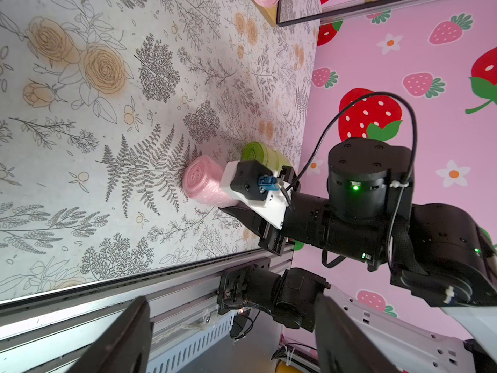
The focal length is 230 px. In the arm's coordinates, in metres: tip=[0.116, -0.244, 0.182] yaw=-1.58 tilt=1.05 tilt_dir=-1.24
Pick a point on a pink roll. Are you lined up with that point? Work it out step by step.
Pink roll: pixel (201, 183)
Going straight down, the gripper lands at: (47, 219)
Offset right in the image ≈ 0.141 m
Offset up in the image ≈ 0.004 m
Image right, in the arm's axes = (cos(yaw), sin(yaw)) = (cos(-1.58), sin(-1.58)) = (-0.009, -1.000)
Image up, in the arm's axes = (-sin(yaw), cos(yaw)) = (1.000, -0.009)
Move = offset right * image right + offset up * image up = 0.141 * (-0.009, -1.000) + 0.004 * (1.000, -0.009) = (0.003, -0.141) m
Target = tip + move = (0.116, -0.244) + (0.003, -0.141) = (0.119, -0.385) m
Length of the move = sqrt(0.003^2 + (-0.141)^2) = 0.141 m
Lined up (within 0.02 m)? 0.141 >= 0.02, so no
